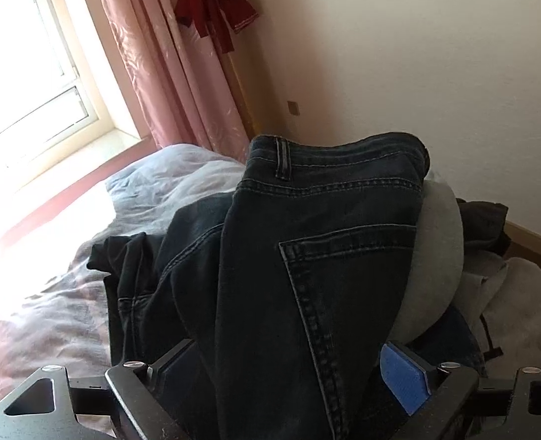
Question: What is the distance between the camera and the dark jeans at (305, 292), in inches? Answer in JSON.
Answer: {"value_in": 9.0}

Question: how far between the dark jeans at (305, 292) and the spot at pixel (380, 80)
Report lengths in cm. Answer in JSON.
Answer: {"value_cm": 143.9}

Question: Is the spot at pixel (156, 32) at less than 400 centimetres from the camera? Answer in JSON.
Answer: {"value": true}

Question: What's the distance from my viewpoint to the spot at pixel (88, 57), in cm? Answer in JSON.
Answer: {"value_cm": 204.1}

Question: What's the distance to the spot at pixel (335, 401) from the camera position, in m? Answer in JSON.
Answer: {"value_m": 0.195}

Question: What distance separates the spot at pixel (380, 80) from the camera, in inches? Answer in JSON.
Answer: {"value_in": 56.9}

